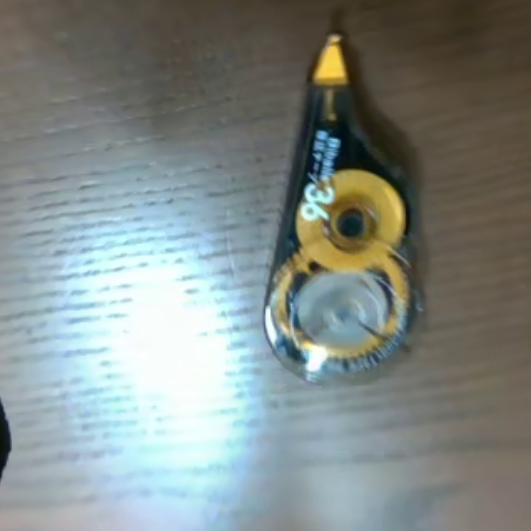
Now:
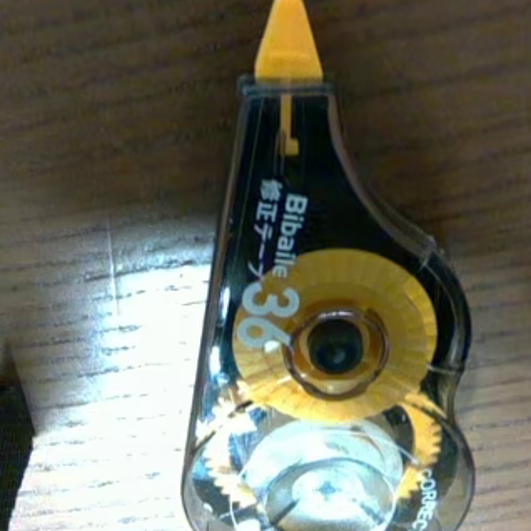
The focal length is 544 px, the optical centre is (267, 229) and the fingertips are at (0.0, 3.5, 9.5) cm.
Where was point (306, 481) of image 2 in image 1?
[332, 309]
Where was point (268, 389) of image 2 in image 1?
[314, 249]
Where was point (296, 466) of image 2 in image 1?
[328, 300]
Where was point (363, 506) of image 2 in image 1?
[363, 325]
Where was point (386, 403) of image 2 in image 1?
[377, 258]
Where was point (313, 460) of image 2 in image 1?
[337, 296]
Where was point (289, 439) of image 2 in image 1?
[325, 283]
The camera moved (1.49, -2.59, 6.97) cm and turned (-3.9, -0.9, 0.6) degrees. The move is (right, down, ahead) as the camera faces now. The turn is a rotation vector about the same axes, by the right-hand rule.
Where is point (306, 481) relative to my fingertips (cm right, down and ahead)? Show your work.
In image 1: (332, 309)
Lens distortion: small
Corrected for the turn = (332, 309) rotated by (3.9, 0.9, -0.6) degrees = (341, 271)
Disparity in y = 271 − 481 = -210 px
Pixels from centre = 271 − 229 = 42 px
Depth = (focal length × move down − pixels from centre × move ahead) ÷ disparity = (544 × (-2.59) − 42 × 6.97) ÷ (-210) = (-1408.96 − 292.74) ÷ (-210) = -1701.7 ÷ (-210) = 8.1 cm
Right of the camera = (x − centre x) × depth ÷ focal length = (306 − 267) × 8.1 ÷ 544 = 0.6 cm
Down from the camera = (y − centre y) × depth ÷ focal length = (481 − 229) × 8.1 ÷ 544 = 3.8 cm
From the fingertips = (right, down, depth) − fingertips = (0.6, 3.8, 8.1) − (0.0, 3.5, 9.5) = (0.6, 0.3, -1.4) cm
Between the fingers? yes
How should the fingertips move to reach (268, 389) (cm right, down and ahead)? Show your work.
In image 1: (314, 249)
Lens distortion: small
Corrected for the turn = (314, 249) rotated by (3.9, 0.9, -0.6) degrees = (323, 211)
Disparity in y = 211 − 389 = -178 px
Pixels from centre = 211 − 229 = -18 px
Depth = (focal length × move down − pixels from centre × move ahead) ÷ disparity = (544 × (-2.59) − (-18) × 6.97) ÷ (-178) = (-1408.96 − (-125.46)) ÷ (-178) = -1283.5 ÷ (-178) = 7.2 cm
Right of the camera = (x − centre x) × depth ÷ focal length = (268 − 267) × 7.2 ÷ 544 = 0.0 cm
Down from the camera = (y − centre y) × depth ÷ focal length = (389 − 229) × 7.2 ÷ 544 = 2.1 cm
From the fingertips = (right, down, depth) − fingertips = (0.0, 2.1, 7.2) − (0.0, 3.5, 9.5) = (0.0, -1.4, -2.3) cm
Between the fingers? no
